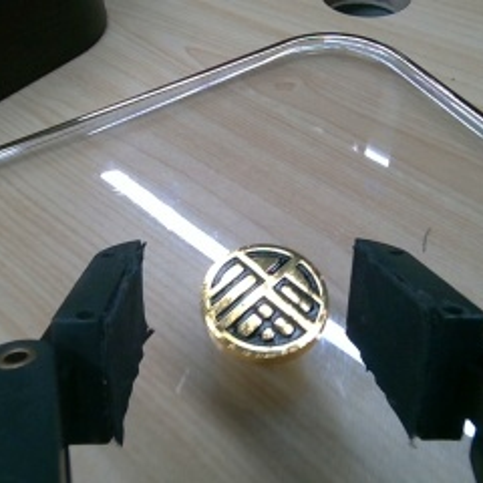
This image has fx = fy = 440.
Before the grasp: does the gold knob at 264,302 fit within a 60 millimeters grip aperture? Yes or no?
Yes.
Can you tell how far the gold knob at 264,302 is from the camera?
112 millimeters.
